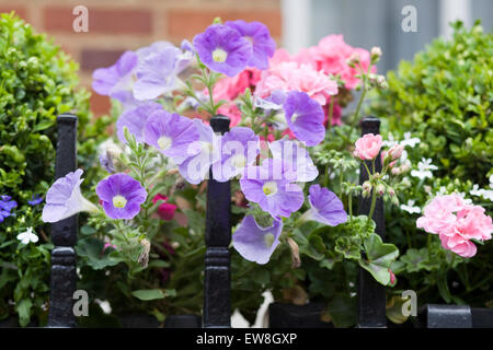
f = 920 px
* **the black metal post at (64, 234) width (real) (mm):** 21
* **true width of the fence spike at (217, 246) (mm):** 22
